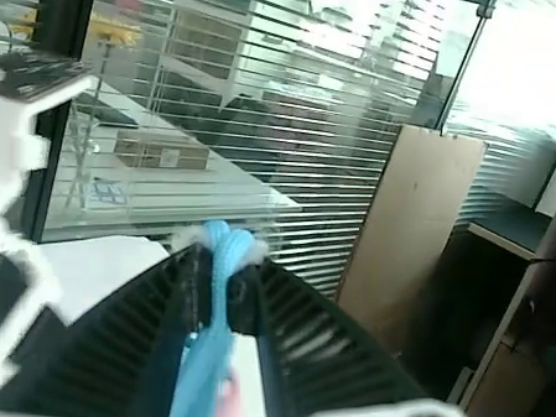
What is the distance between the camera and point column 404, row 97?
126.8 cm.
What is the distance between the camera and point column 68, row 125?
77.9 cm.
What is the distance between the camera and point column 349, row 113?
118.3 cm.
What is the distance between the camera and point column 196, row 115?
92.8 cm.
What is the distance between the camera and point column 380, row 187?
137.2 cm.
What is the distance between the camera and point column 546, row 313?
139.1 cm.
